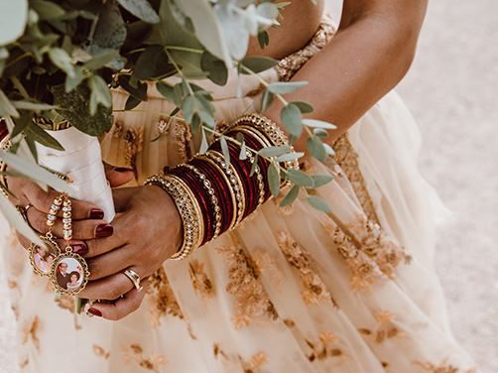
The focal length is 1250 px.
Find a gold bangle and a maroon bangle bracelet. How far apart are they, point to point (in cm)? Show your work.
Gold bangle: pixel (183, 211), depth ≈ 102.8 cm
Maroon bangle bracelet: pixel (198, 198), depth ≈ 102.7 cm
Difference in the image plane ≈ 1.7 cm
Depth difference = 102.8 − 102.7 = 0.1 cm
Total distance = √(difference in the image plane² + depth difference²) = √(1.7² + 0.1²) = 1.7 cm
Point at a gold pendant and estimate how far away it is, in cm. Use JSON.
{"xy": [69, 273], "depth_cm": 102.3}
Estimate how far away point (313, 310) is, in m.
1.264
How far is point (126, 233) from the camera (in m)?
1.018
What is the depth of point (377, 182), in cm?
131.5
